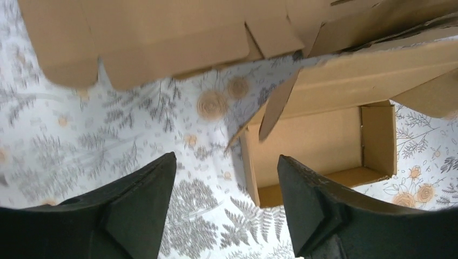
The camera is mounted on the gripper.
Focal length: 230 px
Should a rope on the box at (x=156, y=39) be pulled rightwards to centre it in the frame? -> yes
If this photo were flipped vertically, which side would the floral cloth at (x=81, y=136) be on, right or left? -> left
